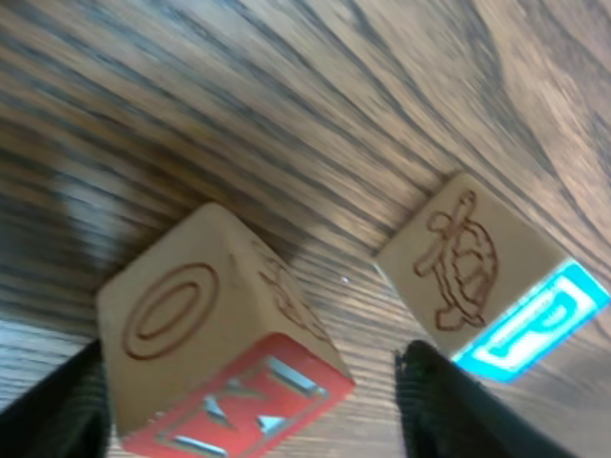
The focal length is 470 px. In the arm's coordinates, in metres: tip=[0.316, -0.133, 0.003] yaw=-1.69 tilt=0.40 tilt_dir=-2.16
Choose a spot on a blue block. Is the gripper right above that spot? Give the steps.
Blue block: pixel (564, 301)
Where the gripper would land: (248, 365)
Gap right in the picture ≈ 0.059 m
Gap up in the picture ≈ 0.015 m
Picture right, in the arm's axes = (cos(yaw), sin(yaw)) = (cos(-1.69), sin(-1.69)) = (-0.119, -0.993)
Picture up, in the arm's axes = (-sin(yaw), cos(yaw)) = (0.993, -0.119)
Move = gap right × picture right + gap up × picture up = 0.059 × (-0.119, -0.993) + 0.015 × (0.993, -0.119) = (0.008, -0.060) m
Goal = tip + move = (0.316, -0.133) + (0.008, -0.060) = (0.324, -0.193) m
Length of the move = √(0.008² + (-0.060)²) = 0.061 m
Lined up (within 0.02 m)? 0.061 ≥ 0.02, so no
